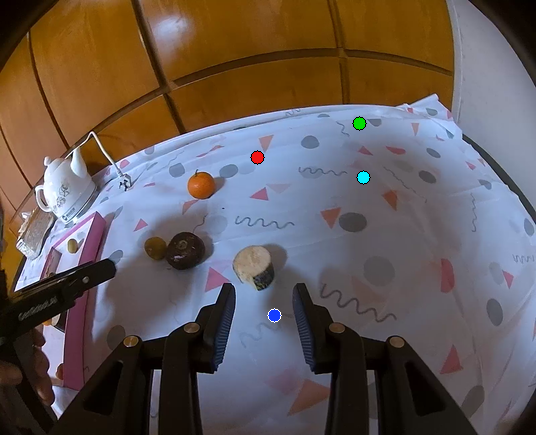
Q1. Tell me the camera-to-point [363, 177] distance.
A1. 24.8 centimetres.

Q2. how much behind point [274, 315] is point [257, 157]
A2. 16.2 centimetres.

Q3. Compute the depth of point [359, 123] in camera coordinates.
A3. 29.8 centimetres.

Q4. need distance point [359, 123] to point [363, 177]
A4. 13.4 centimetres.

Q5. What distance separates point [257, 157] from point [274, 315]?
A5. 25.0 centimetres.

